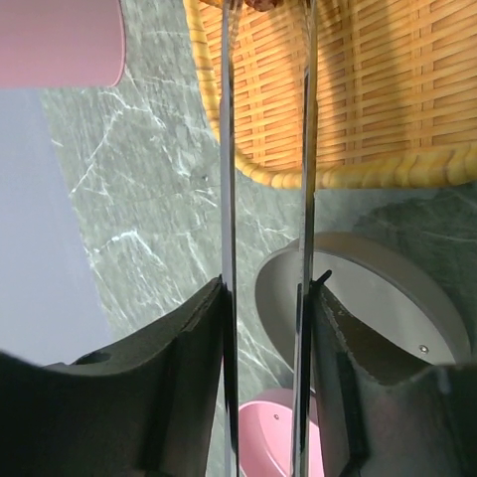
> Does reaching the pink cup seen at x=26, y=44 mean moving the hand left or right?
It's left for the pink cup seen at x=26, y=44.
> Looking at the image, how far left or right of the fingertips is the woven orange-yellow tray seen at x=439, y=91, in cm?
6.1cm to the right to line up with the woven orange-yellow tray seen at x=439, y=91.
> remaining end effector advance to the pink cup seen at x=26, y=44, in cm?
Estimated 22.0cm.
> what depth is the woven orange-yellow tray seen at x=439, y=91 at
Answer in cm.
Its depth is about 13.8cm.
